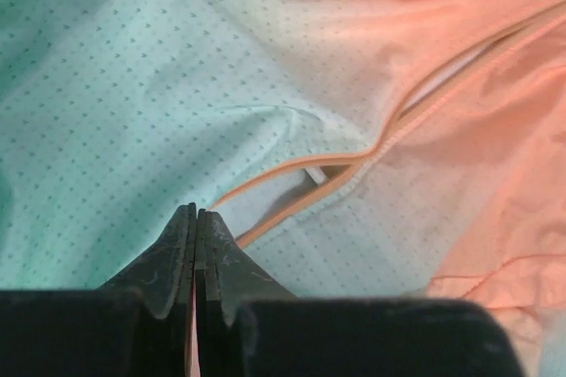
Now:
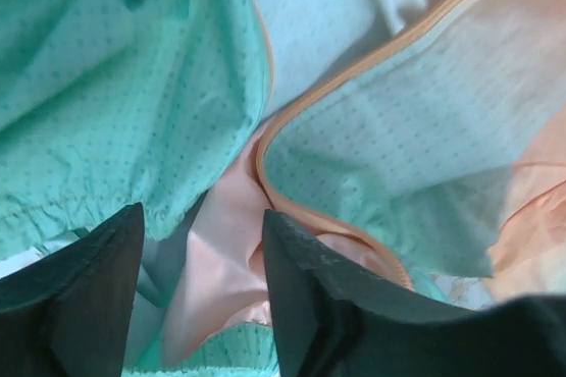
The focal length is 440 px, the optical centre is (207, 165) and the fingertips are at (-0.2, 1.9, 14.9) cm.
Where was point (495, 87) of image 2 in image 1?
[406, 223]
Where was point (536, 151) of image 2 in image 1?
[446, 266]
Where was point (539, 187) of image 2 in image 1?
[451, 296]
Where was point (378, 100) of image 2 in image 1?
[314, 234]
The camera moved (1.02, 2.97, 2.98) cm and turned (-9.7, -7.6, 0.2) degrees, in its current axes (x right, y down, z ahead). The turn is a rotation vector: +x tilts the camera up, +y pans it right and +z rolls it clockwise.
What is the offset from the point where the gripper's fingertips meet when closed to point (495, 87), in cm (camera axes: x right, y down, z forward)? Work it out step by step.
Same point in image 1: (406, 223)
Lens distortion: small
Without the rotation = (406, 223) rotated by (9.7, 7.6, -0.2) degrees = (479, 149)
Parallax in y = 149 − 87 = 62 px
Pixels from centre = 149 − 165 = -16 px
Depth = (focal length × move down − pixels from centre × move ahead) ÷ parallax = (440 × 2.97 − (-16) × 2.98) ÷ 62 = (1306.8 − (-47.68)) ÷ 62 = 1354.48 ÷ 62 = 21.8 cm
Right of the camera ≈ 14.4 cm
Down from the camera ≈ -4.0 cm
From the fingertips = (right, down, depth) − fingertips = (14.4, -4.0, 21.8) − (-0.2, 1.9, 14.9) = (14.6, -5.9, 6.9) cm
Between the fingers? no
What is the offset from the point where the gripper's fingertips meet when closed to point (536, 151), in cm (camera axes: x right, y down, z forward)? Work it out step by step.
Same point in image 1: (446, 266)
Lens distortion: small
Without the rotation = (446, 266) rotated by (9.7, 7.6, -0.2) degrees = (521, 194)
Parallax in y = 194 − 151 = 43 px
Pixels from centre = 194 − 165 = 29 px
Depth = (focal length × move down − pixels from centre × move ahead) ÷ parallax = (440 × 2.97 − 29 × 2.98) ÷ 43 = (1306.8 − 86.42) ÷ 43 = 1220.38 ÷ 43 = 28.4 cm
Right of the camera ≈ 21.6 cm
Down from the camera ≈ -1.0 cm
From the fingertips = (right, down, depth) − fingertips = (21.6, -1.0, 28.4) − (-0.2, 1.9, 14.9) = (21.8, -2.9, 13.5) cm
Between the fingers? no
